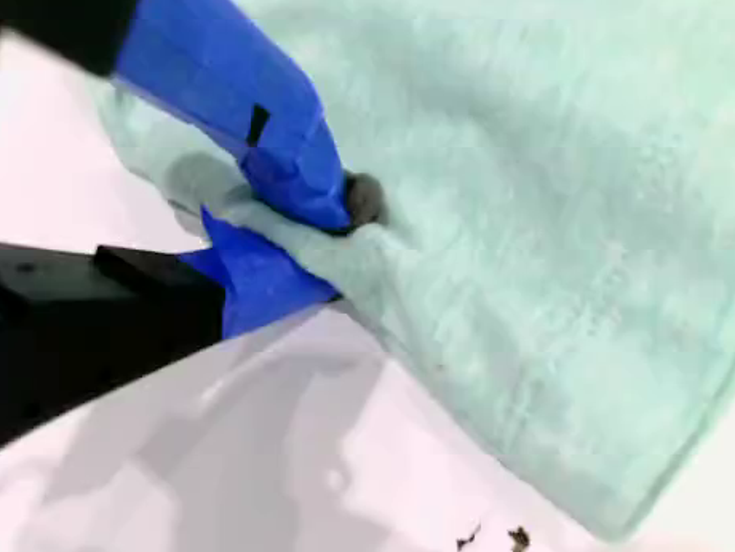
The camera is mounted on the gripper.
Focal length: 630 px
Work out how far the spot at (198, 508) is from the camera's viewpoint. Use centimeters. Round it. 11 centimeters.
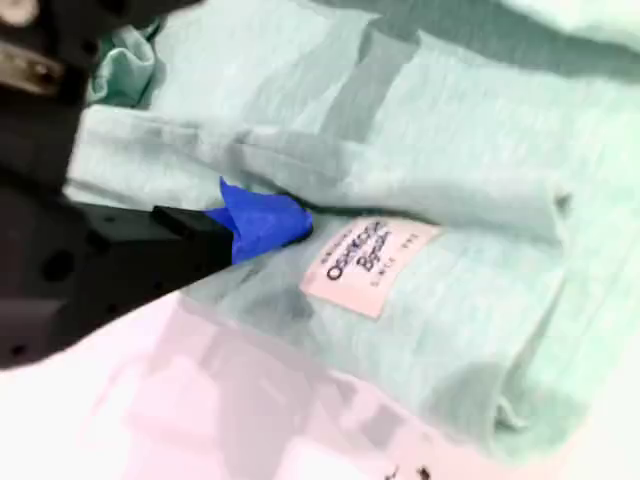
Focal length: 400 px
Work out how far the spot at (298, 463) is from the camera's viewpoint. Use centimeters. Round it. 10 centimeters.
